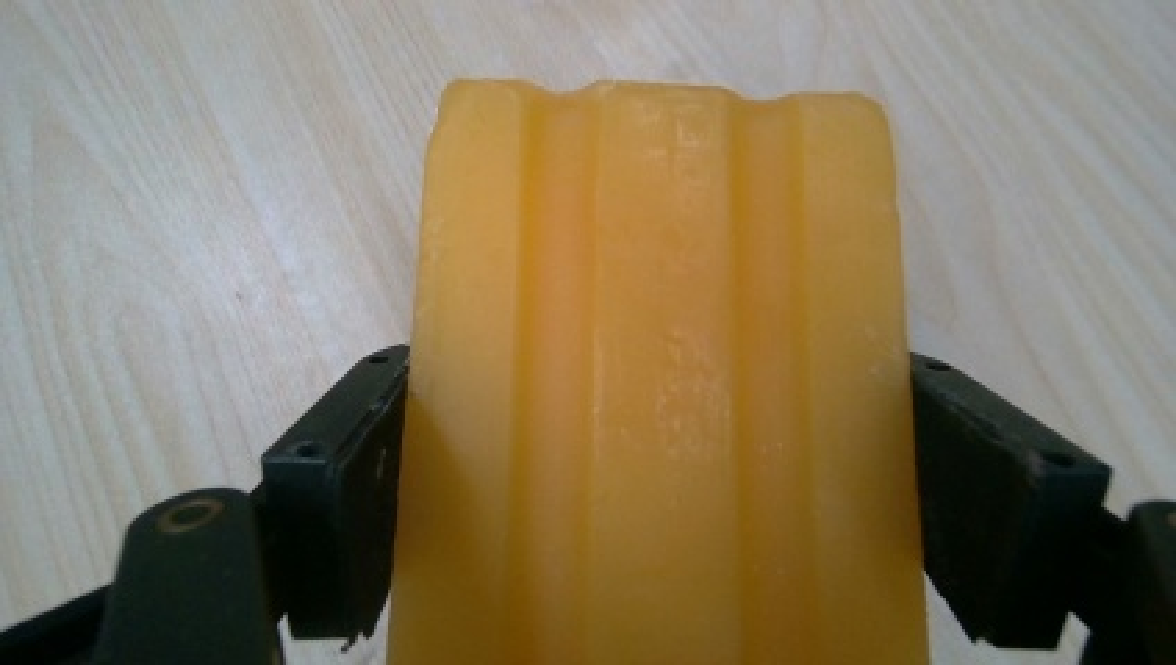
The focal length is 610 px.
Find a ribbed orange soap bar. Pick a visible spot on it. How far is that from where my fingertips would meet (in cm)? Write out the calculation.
Where the fingertips would meet: pixel (634, 367), depth ≈ 11.2 cm
Ribbed orange soap bar: pixel (658, 511), depth ≈ 7.7 cm
Forward = object depth - fingertip depth = 7.7 - 11.2 = -3.5 cm
Right of the fingertips ≈ 0.0 cm
Down from the fingertips ≈ 1.6 cm
Distance = √(forward² + right² + down²) = √((-3.5)² + 0.0² + 1.6²) = 3.8 cm
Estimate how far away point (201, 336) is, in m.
0.138
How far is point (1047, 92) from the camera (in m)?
0.157
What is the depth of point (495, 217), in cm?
8.5
